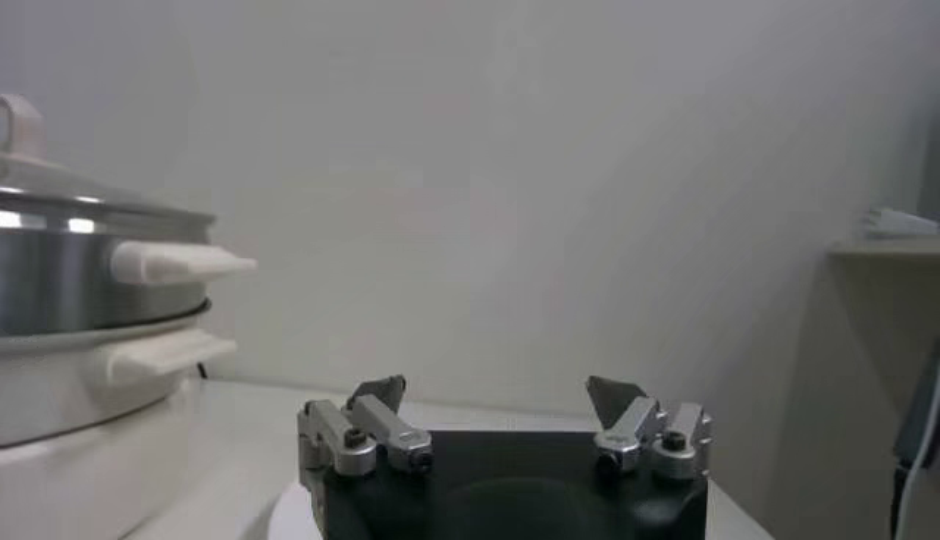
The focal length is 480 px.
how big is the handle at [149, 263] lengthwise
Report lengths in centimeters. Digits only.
8.9

